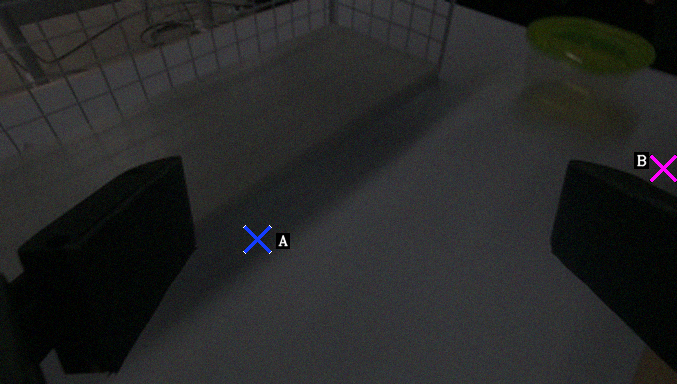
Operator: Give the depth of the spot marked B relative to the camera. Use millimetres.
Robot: It's about 324 mm away.
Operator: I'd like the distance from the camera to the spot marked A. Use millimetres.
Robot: 260 mm, roughly.
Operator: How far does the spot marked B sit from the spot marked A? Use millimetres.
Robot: Approximately 337 mm.
